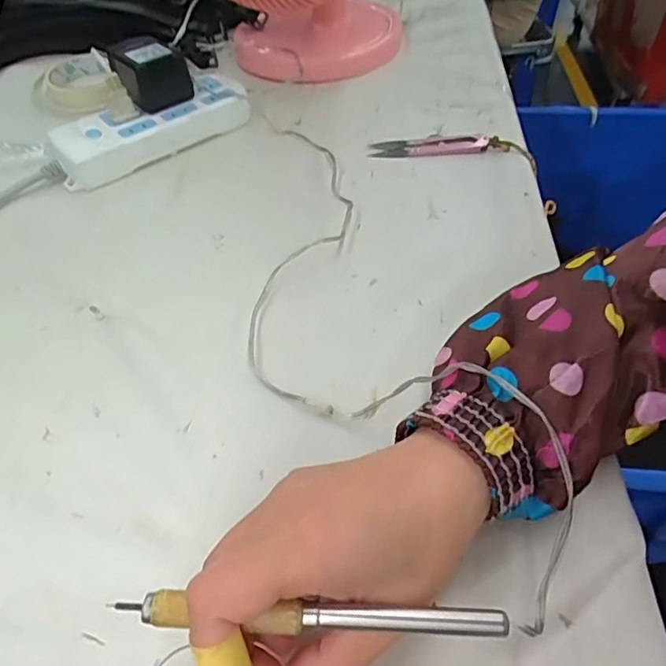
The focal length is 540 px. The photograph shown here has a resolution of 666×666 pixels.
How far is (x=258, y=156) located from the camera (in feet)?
1.635

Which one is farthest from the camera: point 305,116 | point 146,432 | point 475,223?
point 305,116

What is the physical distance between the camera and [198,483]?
11.34 inches

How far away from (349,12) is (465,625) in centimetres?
65.7

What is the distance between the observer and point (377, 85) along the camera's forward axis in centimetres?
55.4

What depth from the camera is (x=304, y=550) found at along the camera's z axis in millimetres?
181

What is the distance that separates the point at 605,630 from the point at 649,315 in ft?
0.465

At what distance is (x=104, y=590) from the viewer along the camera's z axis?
0.253m

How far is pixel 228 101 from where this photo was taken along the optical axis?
516 millimetres

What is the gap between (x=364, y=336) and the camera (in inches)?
13.60

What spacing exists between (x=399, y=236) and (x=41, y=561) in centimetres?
29.6

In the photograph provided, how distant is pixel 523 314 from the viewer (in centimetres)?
28.9

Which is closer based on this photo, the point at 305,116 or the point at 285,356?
the point at 285,356

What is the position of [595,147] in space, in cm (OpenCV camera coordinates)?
(54.7, -38.6, 113.3)

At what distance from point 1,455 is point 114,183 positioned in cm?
26.6

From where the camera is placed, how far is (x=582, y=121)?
1.097 m

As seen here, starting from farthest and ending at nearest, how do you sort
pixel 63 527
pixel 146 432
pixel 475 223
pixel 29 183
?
1. pixel 29 183
2. pixel 475 223
3. pixel 146 432
4. pixel 63 527

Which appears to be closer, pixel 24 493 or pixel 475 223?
pixel 24 493

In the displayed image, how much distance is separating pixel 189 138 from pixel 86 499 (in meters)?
0.352

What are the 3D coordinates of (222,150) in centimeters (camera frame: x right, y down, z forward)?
(-10.3, -17.0, 50.6)

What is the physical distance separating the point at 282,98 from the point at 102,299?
0.300m

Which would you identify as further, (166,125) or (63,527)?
(166,125)

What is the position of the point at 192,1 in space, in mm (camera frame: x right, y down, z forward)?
(-170, -400, 658)
